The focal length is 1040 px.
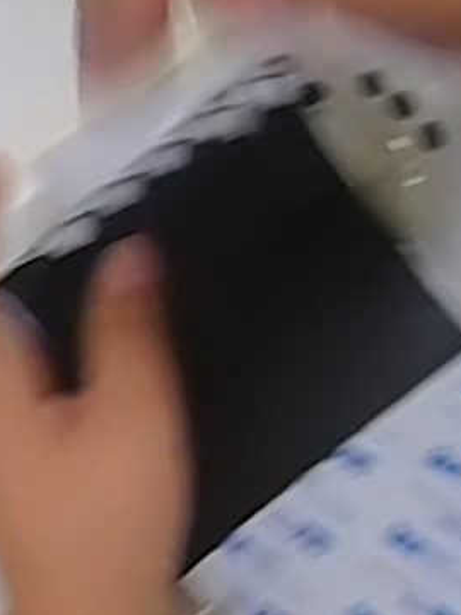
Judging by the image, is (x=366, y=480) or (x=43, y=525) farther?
(x=366, y=480)

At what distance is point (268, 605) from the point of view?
33.4cm

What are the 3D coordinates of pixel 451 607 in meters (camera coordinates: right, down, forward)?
(0.070, 0.094, 0.341)

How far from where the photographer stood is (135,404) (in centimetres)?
28.9

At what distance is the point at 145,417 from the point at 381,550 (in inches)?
3.94

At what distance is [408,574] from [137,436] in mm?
110

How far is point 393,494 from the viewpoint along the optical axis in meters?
0.343

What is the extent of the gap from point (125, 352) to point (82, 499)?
0.131ft

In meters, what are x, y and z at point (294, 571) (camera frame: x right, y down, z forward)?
(0.020, 0.082, 0.337)

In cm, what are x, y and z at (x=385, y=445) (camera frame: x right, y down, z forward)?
(5.0, 4.4, 34.3)

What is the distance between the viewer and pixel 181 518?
292 millimetres

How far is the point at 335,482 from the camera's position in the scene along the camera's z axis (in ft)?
1.117

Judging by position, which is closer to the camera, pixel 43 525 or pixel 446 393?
pixel 43 525

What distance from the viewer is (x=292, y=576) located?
337 millimetres

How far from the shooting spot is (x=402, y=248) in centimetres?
34.1

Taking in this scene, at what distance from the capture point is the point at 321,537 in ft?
1.114

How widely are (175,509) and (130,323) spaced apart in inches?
2.04

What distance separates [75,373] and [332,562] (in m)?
0.110

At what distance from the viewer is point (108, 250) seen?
0.293 meters
